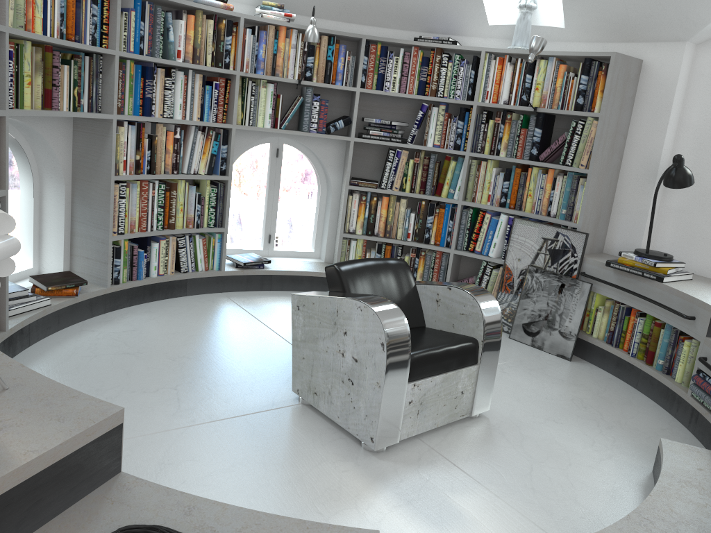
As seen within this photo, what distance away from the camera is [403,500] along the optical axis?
243cm

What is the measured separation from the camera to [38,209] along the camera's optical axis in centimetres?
401

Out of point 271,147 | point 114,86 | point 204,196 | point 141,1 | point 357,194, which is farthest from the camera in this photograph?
point 271,147

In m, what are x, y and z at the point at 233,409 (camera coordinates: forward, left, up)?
(2.98, 0.59, -0.78)

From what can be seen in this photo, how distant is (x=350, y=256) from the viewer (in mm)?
5065

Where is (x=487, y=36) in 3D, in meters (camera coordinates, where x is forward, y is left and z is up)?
(4.84, -1.04, 1.67)

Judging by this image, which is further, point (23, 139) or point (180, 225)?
point (180, 225)

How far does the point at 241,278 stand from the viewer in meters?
4.81

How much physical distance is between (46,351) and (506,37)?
12.7 ft

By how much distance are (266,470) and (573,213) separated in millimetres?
2900

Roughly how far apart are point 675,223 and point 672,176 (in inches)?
19.6

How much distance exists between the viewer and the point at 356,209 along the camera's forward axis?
4.96 metres

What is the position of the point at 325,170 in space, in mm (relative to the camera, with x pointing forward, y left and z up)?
(5264, 258, 665)

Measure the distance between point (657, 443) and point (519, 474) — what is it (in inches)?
37.0

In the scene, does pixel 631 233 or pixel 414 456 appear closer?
pixel 414 456

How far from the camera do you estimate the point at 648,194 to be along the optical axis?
4205 millimetres

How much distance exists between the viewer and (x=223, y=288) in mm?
4753

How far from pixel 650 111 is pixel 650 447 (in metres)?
2.27

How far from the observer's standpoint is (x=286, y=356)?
369 centimetres

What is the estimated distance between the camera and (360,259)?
10.7ft

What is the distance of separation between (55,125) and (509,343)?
11.0 feet

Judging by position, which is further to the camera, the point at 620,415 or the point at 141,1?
the point at 141,1

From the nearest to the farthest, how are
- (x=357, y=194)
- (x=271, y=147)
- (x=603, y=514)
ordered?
(x=603, y=514) → (x=357, y=194) → (x=271, y=147)
